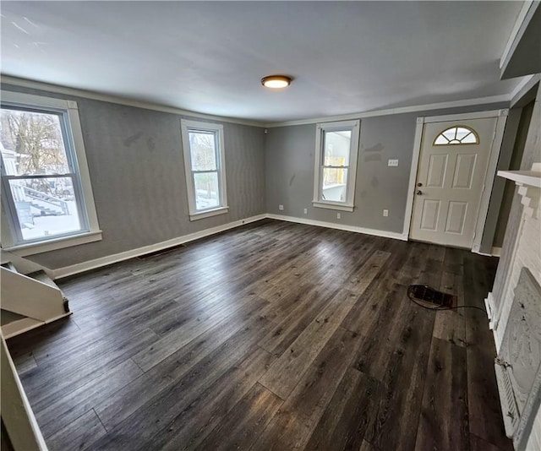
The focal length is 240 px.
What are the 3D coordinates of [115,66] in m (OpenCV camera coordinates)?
(-1.43, -1.47, 2.21)

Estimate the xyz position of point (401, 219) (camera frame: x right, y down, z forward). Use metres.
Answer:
(2.40, -0.12, 4.39)

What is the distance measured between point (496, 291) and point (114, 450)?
10.2 feet

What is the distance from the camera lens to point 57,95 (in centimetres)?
278

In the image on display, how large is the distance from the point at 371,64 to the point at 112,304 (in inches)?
138

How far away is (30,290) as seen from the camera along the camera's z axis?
213 centimetres

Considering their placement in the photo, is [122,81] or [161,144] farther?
[161,144]

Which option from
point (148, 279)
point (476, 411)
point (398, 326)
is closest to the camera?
point (476, 411)

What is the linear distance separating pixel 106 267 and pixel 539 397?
4.20 m

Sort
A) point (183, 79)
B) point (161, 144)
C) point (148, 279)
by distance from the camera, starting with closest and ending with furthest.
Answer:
1. point (183, 79)
2. point (148, 279)
3. point (161, 144)

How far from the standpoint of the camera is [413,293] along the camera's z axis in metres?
2.65

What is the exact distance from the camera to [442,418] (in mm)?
1382

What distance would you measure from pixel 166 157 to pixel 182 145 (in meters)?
0.38

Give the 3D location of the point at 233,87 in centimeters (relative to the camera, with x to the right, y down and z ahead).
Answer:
(-44, -164, 285)

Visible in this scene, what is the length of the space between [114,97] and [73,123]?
0.63 metres

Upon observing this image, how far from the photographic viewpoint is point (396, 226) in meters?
4.47

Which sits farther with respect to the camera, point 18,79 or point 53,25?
point 18,79

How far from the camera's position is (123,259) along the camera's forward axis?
3615 millimetres

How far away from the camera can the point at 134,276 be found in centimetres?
312

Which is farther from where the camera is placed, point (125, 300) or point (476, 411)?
point (125, 300)

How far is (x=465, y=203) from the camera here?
12.4 feet

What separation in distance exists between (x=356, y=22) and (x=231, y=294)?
259 centimetres

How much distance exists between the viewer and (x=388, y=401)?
148 cm
